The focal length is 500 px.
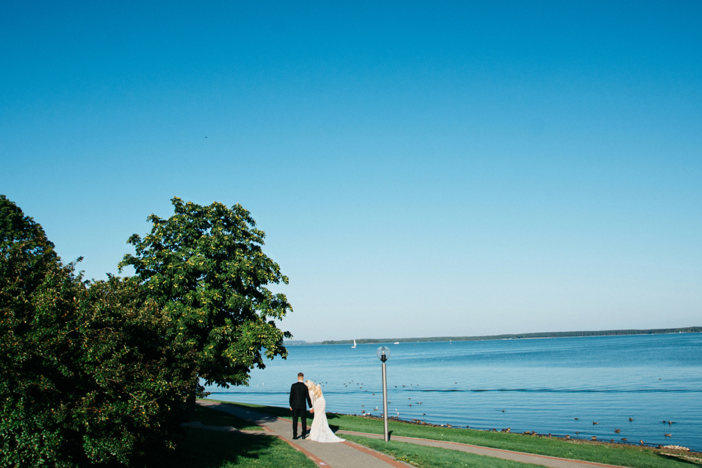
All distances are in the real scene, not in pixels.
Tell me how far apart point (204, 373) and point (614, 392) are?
131 feet

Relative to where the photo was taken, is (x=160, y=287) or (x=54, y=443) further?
(x=160, y=287)

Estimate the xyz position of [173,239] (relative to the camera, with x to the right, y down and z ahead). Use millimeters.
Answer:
(-7003, 215, 19569)

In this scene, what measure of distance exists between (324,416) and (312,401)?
78 centimetres

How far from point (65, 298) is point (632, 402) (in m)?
40.9

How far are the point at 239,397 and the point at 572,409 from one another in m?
32.5

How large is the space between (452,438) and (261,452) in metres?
10.7

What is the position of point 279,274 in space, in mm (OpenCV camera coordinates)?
(-2957, 1671, 20410)

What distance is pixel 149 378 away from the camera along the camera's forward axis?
7653mm

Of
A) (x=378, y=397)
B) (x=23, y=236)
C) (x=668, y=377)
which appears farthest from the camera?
(x=668, y=377)

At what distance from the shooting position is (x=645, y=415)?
31780 mm

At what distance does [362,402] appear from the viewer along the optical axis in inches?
1647

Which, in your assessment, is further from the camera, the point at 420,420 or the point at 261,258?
the point at 420,420

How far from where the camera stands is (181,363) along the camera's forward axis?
878 cm

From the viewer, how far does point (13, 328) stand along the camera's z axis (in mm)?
7063

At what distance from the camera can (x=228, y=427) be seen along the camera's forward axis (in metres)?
16.3

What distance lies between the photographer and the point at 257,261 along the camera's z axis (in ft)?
63.8

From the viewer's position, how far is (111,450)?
6.87m

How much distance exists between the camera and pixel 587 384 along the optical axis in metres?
51.7

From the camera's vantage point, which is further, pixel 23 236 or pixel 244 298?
pixel 23 236

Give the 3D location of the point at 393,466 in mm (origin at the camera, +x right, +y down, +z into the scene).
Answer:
(916, 5064, 10903)

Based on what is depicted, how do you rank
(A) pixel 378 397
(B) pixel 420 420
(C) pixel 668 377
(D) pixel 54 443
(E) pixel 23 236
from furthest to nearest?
(C) pixel 668 377, (A) pixel 378 397, (B) pixel 420 420, (E) pixel 23 236, (D) pixel 54 443

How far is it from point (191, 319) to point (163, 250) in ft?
12.7
